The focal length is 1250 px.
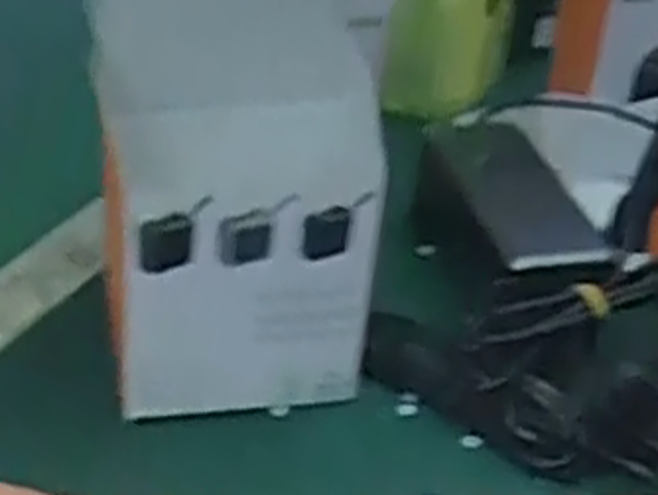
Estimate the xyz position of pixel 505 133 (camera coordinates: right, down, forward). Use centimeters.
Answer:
(9.1, -5.9, 65.9)

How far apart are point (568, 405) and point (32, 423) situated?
0.224 m

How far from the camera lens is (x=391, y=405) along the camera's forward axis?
0.529 metres

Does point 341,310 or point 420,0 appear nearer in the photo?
point 341,310

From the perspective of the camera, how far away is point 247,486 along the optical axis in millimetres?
521

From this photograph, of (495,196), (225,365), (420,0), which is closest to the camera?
(225,365)

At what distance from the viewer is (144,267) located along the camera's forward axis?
1.521 feet

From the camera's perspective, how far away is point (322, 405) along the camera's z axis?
525 mm

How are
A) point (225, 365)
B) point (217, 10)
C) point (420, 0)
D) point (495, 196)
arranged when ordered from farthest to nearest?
1. point (420, 0)
2. point (495, 196)
3. point (225, 365)
4. point (217, 10)

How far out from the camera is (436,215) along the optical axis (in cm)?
60.1

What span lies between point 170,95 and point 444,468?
187 mm

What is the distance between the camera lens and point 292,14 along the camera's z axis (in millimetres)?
450

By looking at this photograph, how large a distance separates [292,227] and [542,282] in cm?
12.9

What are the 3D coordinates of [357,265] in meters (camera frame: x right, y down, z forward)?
(0.011, 0.007, 0.486)

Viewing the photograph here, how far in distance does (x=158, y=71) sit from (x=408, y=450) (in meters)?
0.184

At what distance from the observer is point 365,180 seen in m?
0.478

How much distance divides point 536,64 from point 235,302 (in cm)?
38.5

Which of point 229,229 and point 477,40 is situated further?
point 477,40

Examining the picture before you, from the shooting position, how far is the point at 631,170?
26.88 inches

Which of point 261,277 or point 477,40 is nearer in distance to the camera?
point 261,277

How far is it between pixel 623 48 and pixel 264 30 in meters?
0.310

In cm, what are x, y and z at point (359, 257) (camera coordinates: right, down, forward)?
(1.2, 0.4, 48.5)

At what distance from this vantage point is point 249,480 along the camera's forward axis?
520 millimetres
